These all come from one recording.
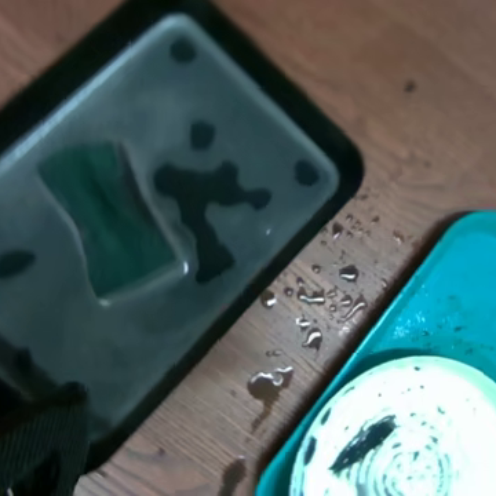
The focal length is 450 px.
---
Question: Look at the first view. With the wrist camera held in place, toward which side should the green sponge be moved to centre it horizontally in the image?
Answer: right

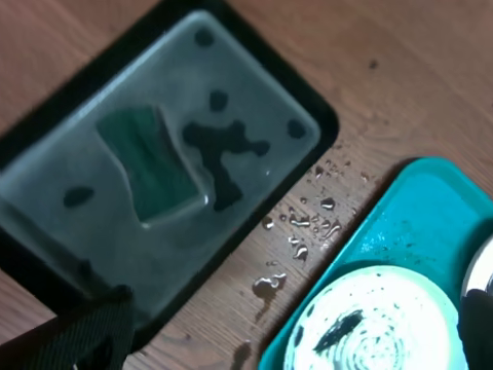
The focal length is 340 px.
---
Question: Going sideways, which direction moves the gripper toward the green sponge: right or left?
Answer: left

